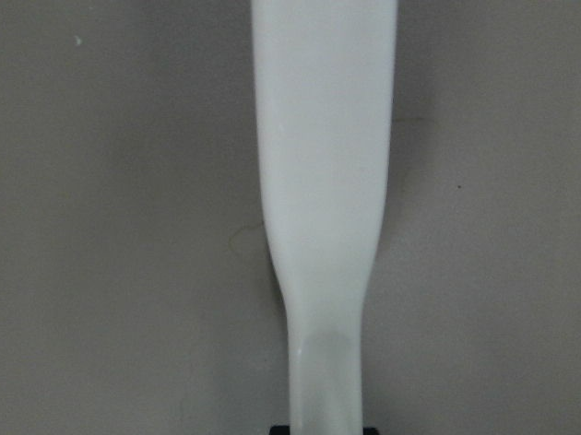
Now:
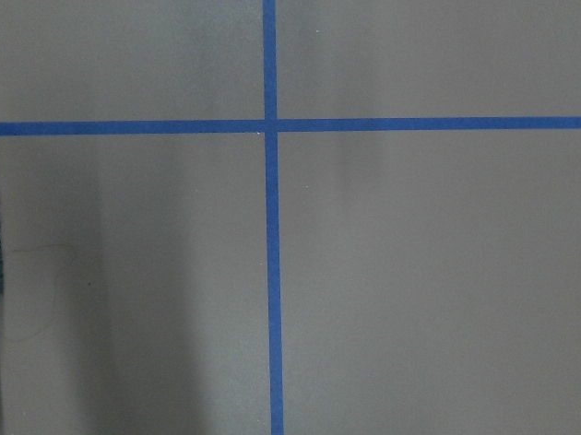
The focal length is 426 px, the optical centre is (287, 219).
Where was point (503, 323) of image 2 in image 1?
out of view
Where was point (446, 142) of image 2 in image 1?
out of view
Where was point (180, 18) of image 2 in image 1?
out of view
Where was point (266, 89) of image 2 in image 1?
out of view
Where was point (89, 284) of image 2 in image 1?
[460, 188]
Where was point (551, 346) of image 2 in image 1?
out of view
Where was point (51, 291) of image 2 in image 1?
[396, 201]
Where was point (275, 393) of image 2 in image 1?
out of view
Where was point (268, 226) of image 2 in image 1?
out of view
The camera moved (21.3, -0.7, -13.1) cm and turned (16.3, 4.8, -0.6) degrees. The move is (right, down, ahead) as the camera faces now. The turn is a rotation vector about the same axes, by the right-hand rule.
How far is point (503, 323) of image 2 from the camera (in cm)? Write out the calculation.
Match in image 1: out of view, so can't triangulate
Depth ≈ 35.2 cm
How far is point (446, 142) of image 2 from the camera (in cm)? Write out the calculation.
Match in image 1: out of view, so can't triangulate
Depth ≈ 34.2 cm
